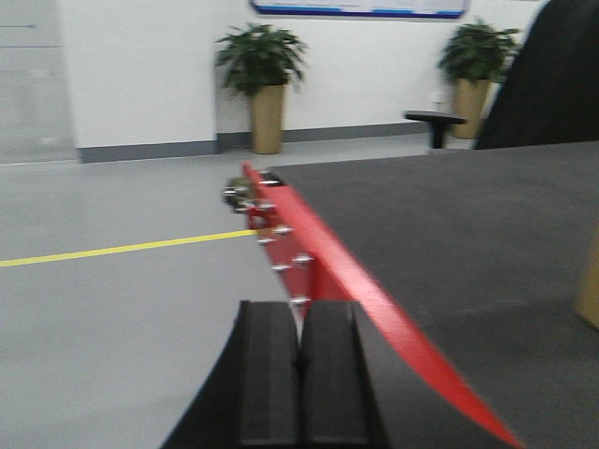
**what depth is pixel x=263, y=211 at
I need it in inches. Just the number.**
27.4

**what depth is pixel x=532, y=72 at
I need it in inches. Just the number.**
57.2

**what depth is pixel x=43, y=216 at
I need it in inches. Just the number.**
91.1

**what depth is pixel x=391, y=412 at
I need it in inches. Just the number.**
3.0

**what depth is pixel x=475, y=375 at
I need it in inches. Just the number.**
14.0

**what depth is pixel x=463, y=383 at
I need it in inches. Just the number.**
13.7

